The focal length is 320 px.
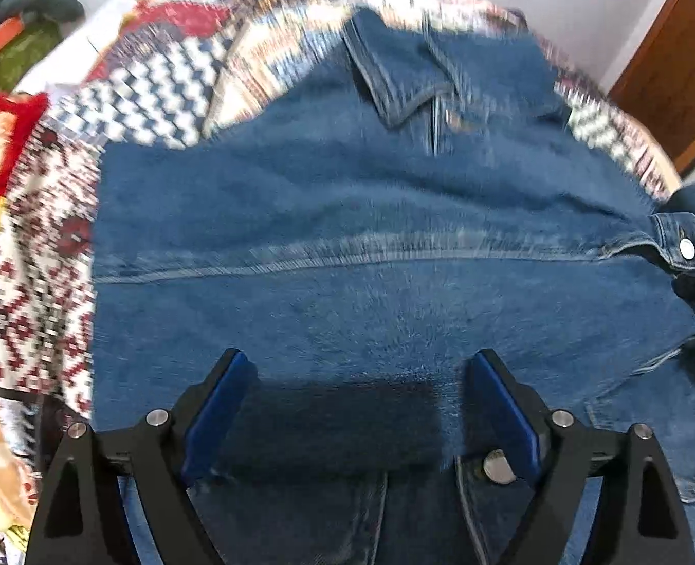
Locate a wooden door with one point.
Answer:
(694, 76)

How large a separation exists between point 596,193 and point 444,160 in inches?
5.39

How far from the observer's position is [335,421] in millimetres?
125

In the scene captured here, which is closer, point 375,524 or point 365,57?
point 375,524

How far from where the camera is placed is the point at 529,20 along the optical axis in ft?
3.192

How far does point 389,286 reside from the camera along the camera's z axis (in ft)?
0.475

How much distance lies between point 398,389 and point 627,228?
0.733 feet

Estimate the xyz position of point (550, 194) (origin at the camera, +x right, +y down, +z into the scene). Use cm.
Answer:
(13.6, -5.8, 17.4)

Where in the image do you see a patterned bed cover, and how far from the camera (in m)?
(164,87), 0.205 m

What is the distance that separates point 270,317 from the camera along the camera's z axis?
145mm

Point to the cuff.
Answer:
[681,246]

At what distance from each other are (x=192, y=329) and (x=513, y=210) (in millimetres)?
189

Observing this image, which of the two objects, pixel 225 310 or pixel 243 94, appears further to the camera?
pixel 243 94

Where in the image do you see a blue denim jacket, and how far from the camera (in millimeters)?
(360, 256), 150 millimeters

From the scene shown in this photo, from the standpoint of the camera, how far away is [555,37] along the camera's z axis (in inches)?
40.74

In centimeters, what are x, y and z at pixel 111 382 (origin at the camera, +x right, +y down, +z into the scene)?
(-13.4, 5.8, 13.6)

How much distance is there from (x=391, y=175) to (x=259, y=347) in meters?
0.114

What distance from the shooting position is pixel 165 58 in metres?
0.206

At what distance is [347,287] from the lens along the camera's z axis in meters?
0.146

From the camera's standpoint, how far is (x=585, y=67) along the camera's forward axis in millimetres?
1189

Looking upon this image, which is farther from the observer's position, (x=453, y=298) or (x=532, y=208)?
(x=532, y=208)
